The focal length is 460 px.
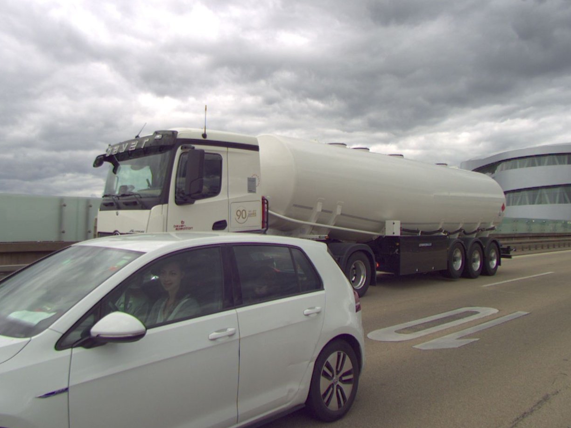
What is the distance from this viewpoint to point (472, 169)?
628 inches

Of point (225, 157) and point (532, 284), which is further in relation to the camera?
point (532, 284)

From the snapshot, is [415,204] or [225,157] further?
[415,204]

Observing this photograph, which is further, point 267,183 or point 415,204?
point 415,204

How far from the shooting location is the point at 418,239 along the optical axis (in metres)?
12.1

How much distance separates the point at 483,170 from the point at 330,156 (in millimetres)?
9193

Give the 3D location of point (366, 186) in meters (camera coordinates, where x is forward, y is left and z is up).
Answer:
(10.74, -1.78, 0.59)

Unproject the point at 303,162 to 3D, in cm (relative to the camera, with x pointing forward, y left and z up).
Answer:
(938, -33, 98)

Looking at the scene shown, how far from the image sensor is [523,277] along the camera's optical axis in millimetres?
14518

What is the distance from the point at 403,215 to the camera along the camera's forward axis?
12.0 meters

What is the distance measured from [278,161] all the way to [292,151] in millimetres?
347

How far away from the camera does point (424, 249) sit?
12172mm

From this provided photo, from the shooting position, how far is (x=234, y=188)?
7.74 meters

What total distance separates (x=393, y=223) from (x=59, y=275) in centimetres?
901

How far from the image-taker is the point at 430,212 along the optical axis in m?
12.7

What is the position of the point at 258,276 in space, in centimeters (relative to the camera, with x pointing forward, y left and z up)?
(446, 26, -58)

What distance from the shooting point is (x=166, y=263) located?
291 centimetres

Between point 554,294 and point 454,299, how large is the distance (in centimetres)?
263

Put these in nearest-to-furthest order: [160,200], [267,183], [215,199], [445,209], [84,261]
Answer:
[84,261], [160,200], [215,199], [267,183], [445,209]

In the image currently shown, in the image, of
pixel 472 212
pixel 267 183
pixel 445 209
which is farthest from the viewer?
pixel 472 212

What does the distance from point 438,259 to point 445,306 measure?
12.6 feet

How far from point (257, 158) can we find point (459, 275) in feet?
26.5

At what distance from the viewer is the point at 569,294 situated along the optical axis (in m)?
11.2
